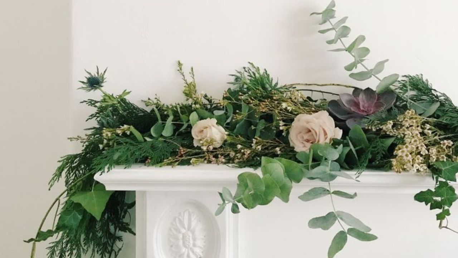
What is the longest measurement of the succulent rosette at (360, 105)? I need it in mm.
105 millimetres end to end.
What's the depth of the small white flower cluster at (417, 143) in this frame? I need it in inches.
34.6 inches, roughly.
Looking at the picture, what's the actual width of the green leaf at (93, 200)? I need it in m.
It measures about 0.070 metres.
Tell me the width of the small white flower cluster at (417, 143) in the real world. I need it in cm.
Maybe 8.4 centimetres.
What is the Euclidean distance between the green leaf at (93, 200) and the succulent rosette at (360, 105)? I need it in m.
My estimate is 0.445 metres.
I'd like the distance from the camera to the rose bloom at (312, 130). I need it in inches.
36.0 inches from the camera.
